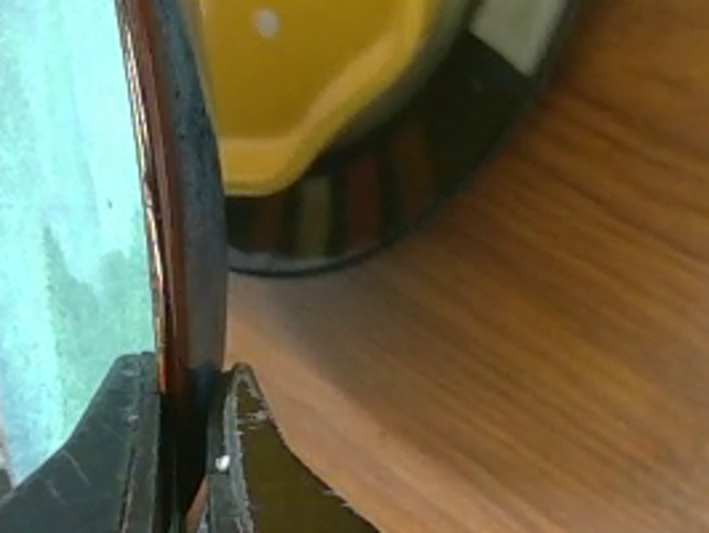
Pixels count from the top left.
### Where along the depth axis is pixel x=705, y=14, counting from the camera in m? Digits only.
0.231

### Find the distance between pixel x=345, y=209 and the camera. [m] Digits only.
0.278

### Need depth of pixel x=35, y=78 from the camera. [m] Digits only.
0.171

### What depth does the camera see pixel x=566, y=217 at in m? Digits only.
0.260

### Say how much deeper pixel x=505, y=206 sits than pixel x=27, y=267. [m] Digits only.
0.082

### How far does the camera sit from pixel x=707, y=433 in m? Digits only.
0.244

